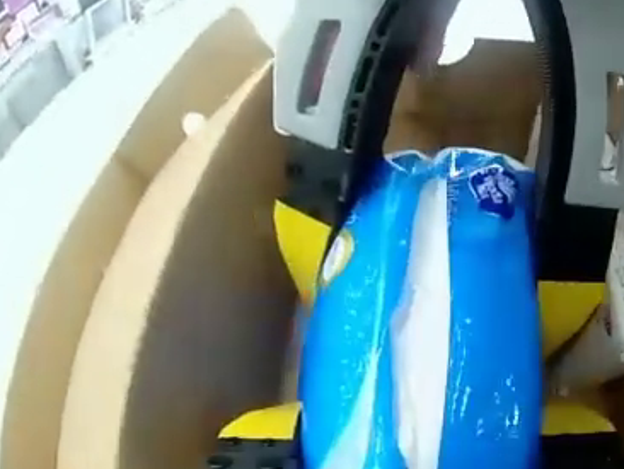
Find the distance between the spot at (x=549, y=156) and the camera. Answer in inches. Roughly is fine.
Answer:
Estimated at 3 in.
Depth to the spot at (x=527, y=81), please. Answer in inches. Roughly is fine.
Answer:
Its depth is about 5 in.
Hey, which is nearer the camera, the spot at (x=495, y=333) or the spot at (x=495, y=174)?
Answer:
It's the spot at (x=495, y=333).
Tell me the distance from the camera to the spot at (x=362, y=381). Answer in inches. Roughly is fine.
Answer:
The camera is 3 in from the spot at (x=362, y=381).
